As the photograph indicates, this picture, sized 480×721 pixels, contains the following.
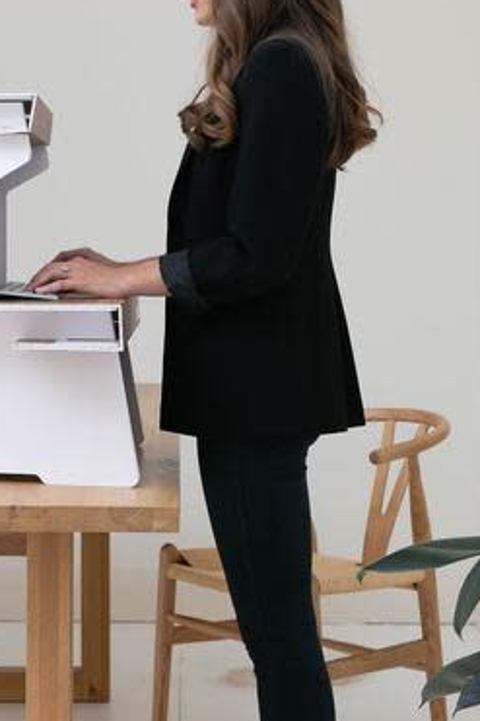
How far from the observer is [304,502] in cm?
252

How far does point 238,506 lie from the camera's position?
8.10ft

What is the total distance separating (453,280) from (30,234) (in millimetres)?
1140

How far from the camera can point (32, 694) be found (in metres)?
2.40

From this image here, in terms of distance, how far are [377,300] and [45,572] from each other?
7.67 feet

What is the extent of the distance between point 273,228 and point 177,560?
1.16m

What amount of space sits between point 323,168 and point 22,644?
2.32 meters

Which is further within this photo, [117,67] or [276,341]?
[117,67]

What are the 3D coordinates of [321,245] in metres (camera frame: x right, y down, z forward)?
(0.12, -0.17, 2.49)

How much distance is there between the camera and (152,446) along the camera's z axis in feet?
9.35

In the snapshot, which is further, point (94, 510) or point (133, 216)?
point (133, 216)

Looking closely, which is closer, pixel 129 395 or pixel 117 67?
pixel 129 395

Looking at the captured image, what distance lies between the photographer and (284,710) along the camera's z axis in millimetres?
2521

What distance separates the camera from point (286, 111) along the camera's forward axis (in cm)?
231

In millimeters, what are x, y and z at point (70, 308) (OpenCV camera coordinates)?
(-231, -72, 2331)

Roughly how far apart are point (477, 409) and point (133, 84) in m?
1.27

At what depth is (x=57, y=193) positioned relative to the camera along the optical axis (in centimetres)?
454

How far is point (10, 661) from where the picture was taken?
4.26m

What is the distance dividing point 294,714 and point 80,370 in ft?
1.97

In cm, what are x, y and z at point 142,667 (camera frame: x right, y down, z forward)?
(-24, 75, 417)

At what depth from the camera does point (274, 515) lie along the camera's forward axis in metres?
2.46
